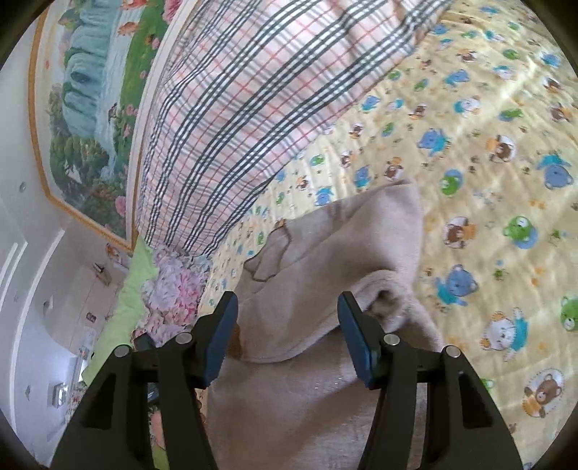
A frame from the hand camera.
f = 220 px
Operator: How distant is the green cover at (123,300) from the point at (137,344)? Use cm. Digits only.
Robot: 47.7
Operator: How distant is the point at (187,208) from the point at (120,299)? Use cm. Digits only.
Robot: 50.7
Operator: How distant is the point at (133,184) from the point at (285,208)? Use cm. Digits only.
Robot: 89.2
